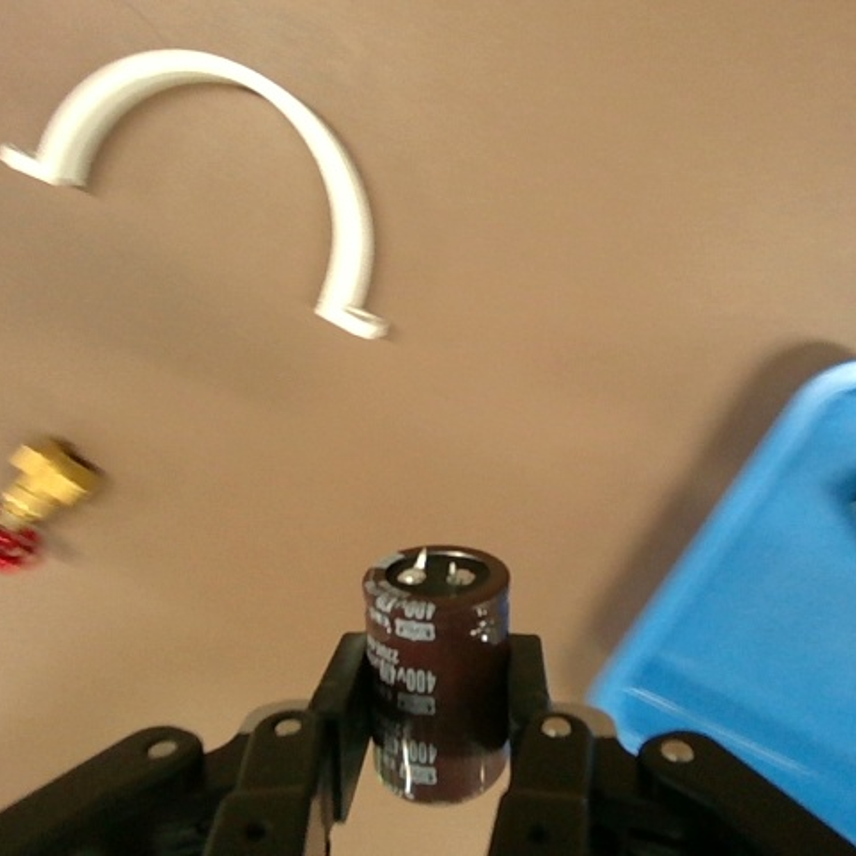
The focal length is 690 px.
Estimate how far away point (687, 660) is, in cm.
41.8
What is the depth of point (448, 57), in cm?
32.9
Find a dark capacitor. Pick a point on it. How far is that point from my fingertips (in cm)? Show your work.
Where the fingertips would meet: pixel (438, 697), depth ≈ 16.4 cm
Dark capacitor: pixel (436, 674), depth ≈ 12.8 cm
Forward = object depth − fingertip depth = 12.8 − 16.4 = -3.6 cm
Right of the fingertips ≈ 0.2 cm
Down from the fingertips ≈ -1.8 cm
Distance = √(forward² + right² + down²) = √((-3.6)² + 0.2² + (-1.8)²) = 4.0 cm
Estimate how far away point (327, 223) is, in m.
0.356
